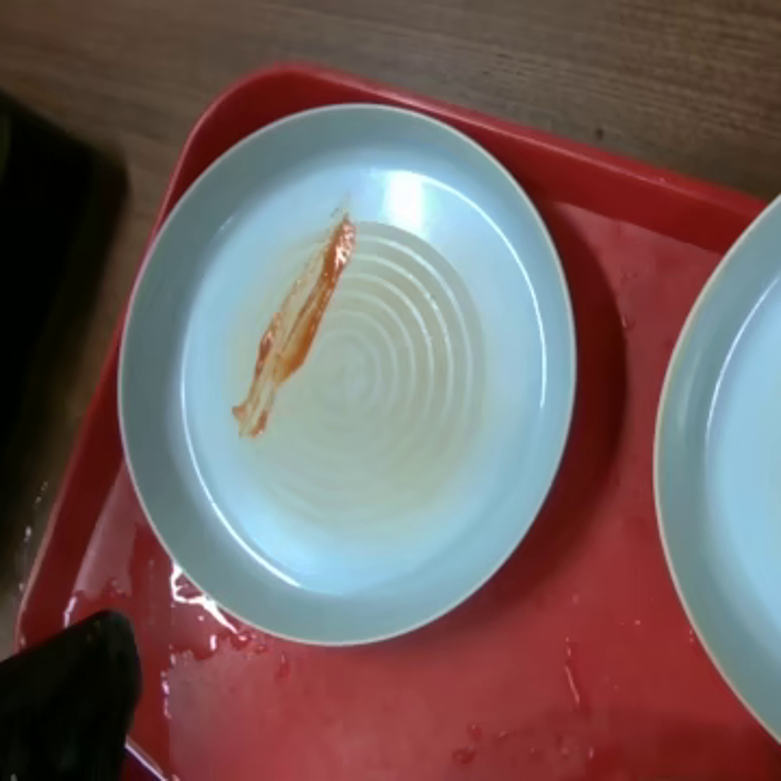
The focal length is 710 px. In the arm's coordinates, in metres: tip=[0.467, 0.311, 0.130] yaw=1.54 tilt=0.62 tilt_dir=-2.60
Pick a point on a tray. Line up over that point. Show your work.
Tray: pixel (556, 684)
Spot straight below the gripper: (629, 535)
Offset right in the picture ≈ -0.024 m
Offset up in the picture ≈ -0.048 m
Picture right, in the arm's axes = (cos(yaw), sin(yaw)) = (cos(1.54), sin(1.54)) = (0.031, 1.000)
Picture up, in the arm's axes = (-sin(yaw), cos(yaw)) = (-1.000, 0.031)
Move = offset right · picture right + offset up · picture up = -0.024 · (0.031, 1.000) + (-0.048) · (-1.000, 0.031) = (0.047, -0.025) m
Goal = tip + move = (0.467, 0.311) + (0.047, -0.025) = (0.514, 0.286) m
Length of the move = √(0.047² + (-0.025)²) = 0.053 m
Lined up before the move (within 0.02 m)? 0.053 ≥ 0.02, so no
